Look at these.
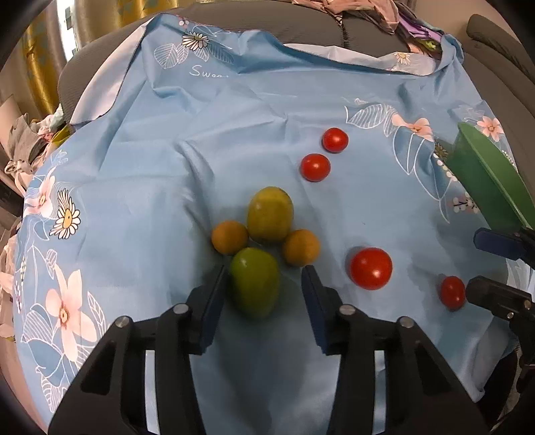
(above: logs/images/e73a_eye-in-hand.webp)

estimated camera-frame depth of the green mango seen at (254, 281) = 0.112 meters
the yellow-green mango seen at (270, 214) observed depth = 0.135 meters
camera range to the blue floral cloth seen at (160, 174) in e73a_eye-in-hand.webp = 0.153 meters
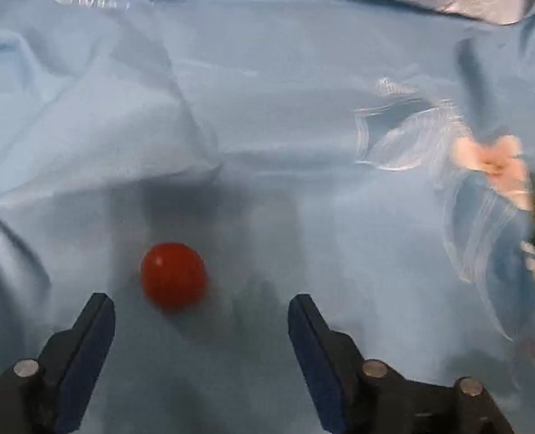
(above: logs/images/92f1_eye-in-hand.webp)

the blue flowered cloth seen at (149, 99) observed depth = 0.166 meters
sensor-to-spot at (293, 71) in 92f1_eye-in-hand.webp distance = 0.252 meters
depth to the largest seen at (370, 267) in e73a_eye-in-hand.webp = 0.122 meters
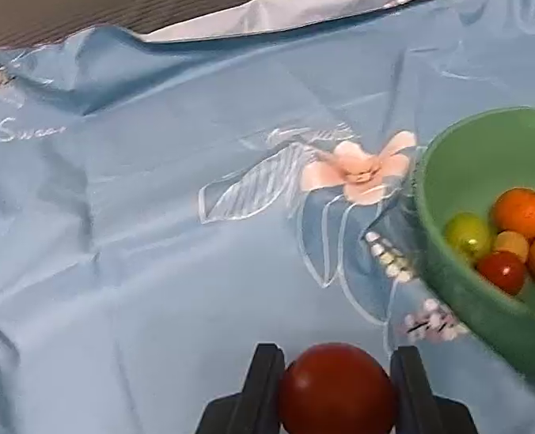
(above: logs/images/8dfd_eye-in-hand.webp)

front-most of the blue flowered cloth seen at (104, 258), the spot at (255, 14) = the blue flowered cloth seen at (104, 258)
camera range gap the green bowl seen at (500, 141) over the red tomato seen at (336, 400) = 0.222 meters
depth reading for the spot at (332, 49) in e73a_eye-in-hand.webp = 0.367 meters
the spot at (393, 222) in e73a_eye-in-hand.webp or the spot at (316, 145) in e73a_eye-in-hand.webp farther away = the spot at (316, 145) in e73a_eye-in-hand.webp
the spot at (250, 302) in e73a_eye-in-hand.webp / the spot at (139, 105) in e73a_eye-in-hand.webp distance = 0.360 meters
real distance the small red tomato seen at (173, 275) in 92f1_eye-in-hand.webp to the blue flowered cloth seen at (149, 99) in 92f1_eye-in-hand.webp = 0.096 meters
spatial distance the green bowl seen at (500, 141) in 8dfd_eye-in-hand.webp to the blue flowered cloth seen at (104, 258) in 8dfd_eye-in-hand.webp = 0.295 meters
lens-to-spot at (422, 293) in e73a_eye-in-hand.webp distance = 0.130 meters
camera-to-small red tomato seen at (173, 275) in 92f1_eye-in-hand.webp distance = 0.130 meters
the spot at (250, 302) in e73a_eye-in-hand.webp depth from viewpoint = 0.111 meters
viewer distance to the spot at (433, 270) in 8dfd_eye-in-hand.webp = 0.261 meters
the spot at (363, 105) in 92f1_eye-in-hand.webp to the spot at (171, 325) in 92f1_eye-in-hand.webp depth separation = 0.108 meters
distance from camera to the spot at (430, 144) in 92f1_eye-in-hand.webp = 0.207 meters
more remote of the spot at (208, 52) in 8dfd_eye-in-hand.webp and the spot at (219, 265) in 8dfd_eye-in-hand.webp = the spot at (208, 52) in 8dfd_eye-in-hand.webp
